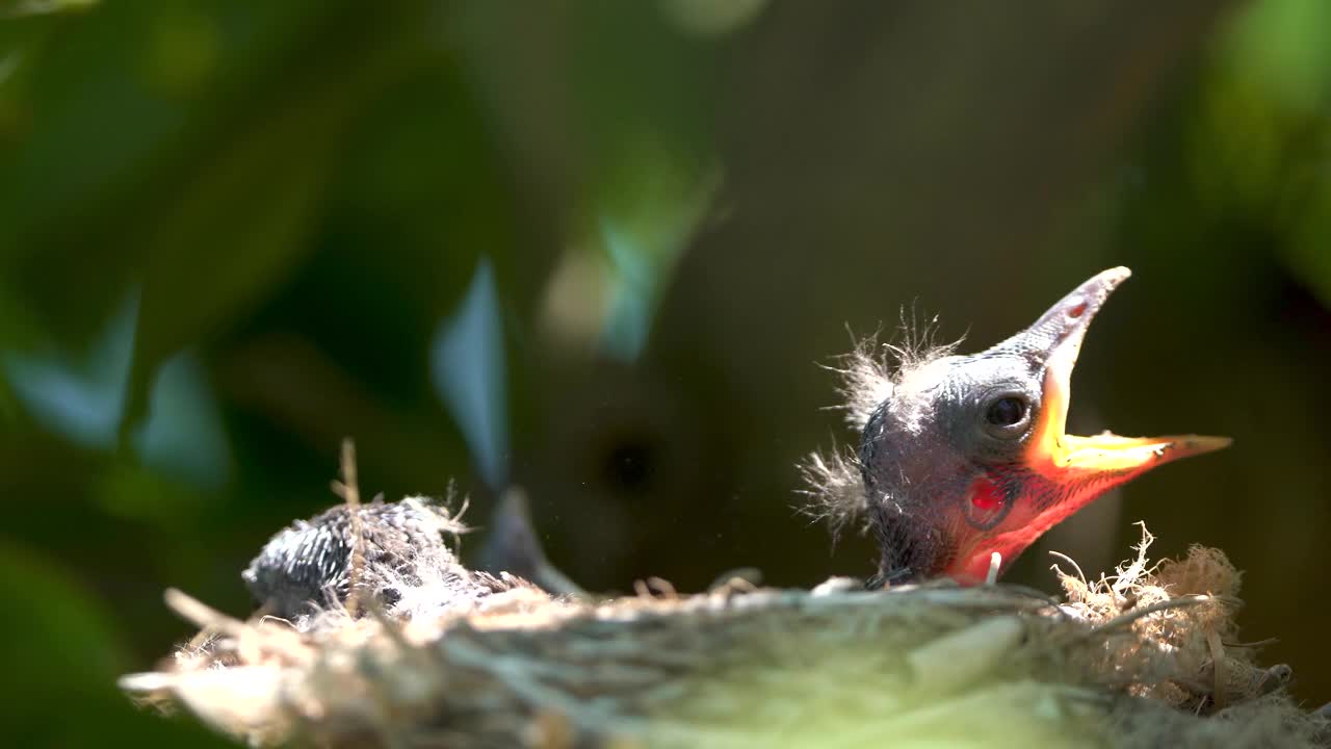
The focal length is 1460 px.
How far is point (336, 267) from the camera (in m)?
0.155
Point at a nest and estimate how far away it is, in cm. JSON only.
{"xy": [746, 669], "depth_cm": 11.4}
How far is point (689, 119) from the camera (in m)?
0.175
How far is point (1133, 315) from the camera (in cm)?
19.7
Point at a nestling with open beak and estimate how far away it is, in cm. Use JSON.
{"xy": [977, 448], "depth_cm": 16.3}
